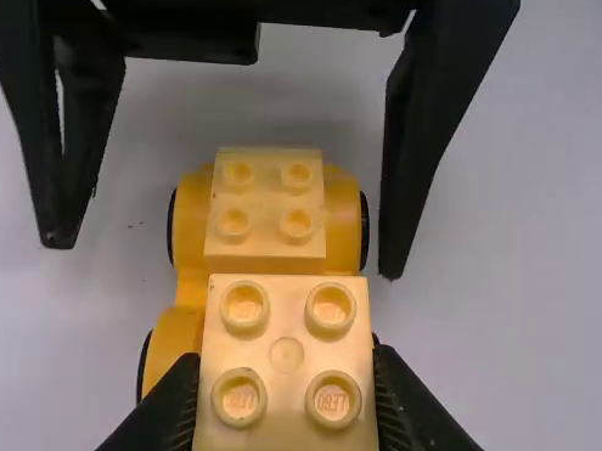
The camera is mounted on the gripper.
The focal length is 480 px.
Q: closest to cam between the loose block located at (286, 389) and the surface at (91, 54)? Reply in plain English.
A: Of the surface at (91, 54) and the loose block located at (286, 389), the one nearer the lens is the loose block located at (286, 389).
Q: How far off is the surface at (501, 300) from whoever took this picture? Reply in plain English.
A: Measured from the camera, the surface at (501, 300) is 16.0 cm away.
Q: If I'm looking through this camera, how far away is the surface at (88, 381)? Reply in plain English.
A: From where the picture was taken, the surface at (88, 381) is about 13.8 cm away.
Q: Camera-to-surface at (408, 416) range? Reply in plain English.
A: In this image, the depth of the surface at (408, 416) is roughly 6.8 cm.
